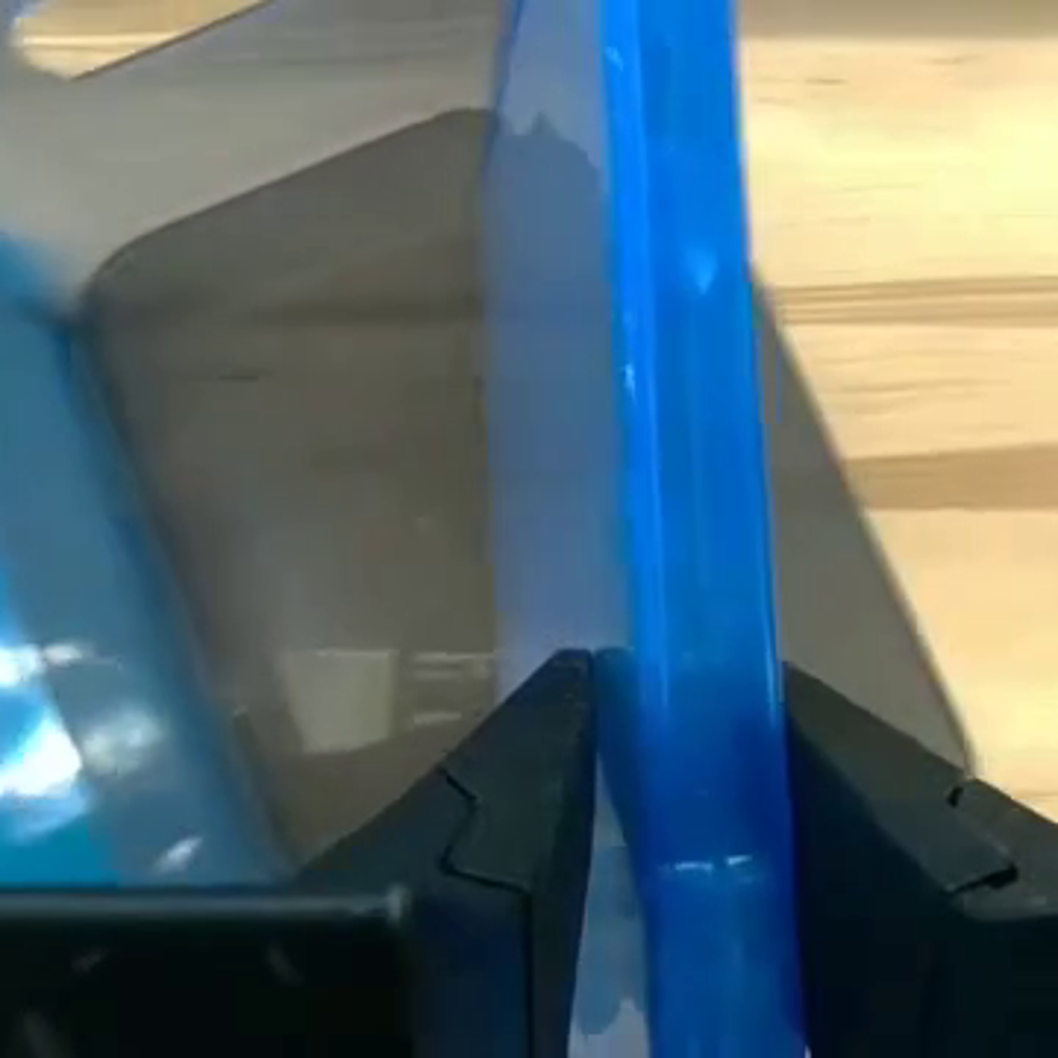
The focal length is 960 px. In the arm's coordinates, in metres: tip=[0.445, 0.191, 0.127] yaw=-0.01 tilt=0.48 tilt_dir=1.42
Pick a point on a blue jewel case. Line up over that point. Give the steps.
Blue jewel case: at (671, 412)
Where the gripper would land: (683, 703)
Offset right in the picture ≈ -0.004 m
Offset up in the picture ≈ 0.027 m
Picture right, in the arm's axes = (cos(yaw), sin(yaw)) = (cos(-0.01), sin(-0.01)) = (1.000, -0.010)
Picture up, in the arm's axes = (-sin(yaw), cos(yaw)) = (0.010, 1.000)
Move = offset right × picture right + offset up × picture up = -0.004 × (1.000, -0.010) + 0.027 × (0.010, 1.000) = (-0.004, 0.027) m
Goal = tip + move = (0.445, 0.191) + (-0.004, 0.027) = (0.441, 0.218) m
Distance to move = √((-0.004)² + 0.027²) = 0.027 m
Lined up before moving (within 0.02 m)? 0.027 ≥ 0.02, so no
